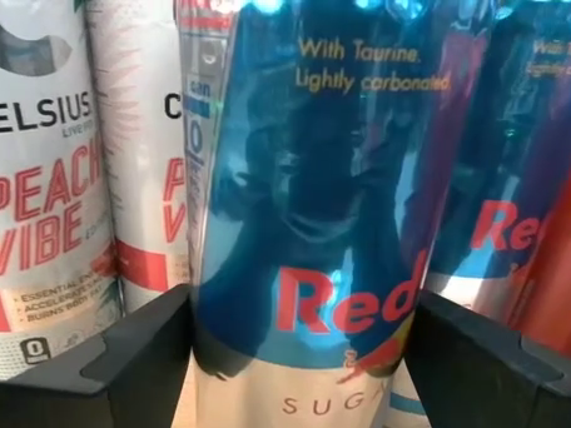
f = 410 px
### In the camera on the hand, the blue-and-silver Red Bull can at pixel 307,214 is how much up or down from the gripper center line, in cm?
Up by 3.4 centimetres

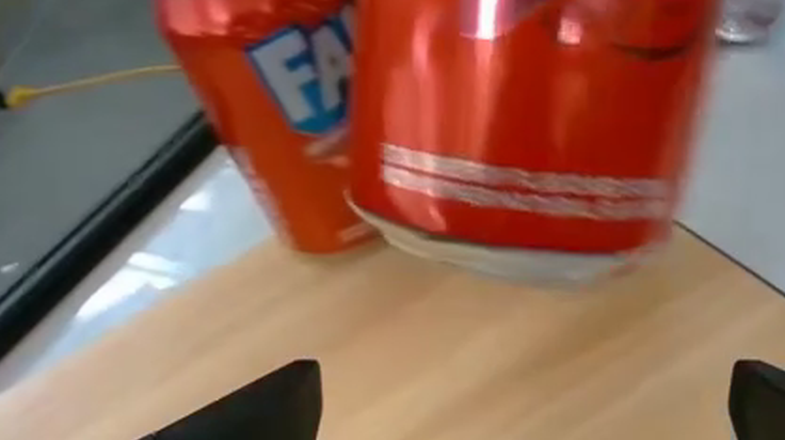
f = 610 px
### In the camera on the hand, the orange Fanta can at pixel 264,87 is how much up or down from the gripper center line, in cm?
Up by 4.6 centimetres

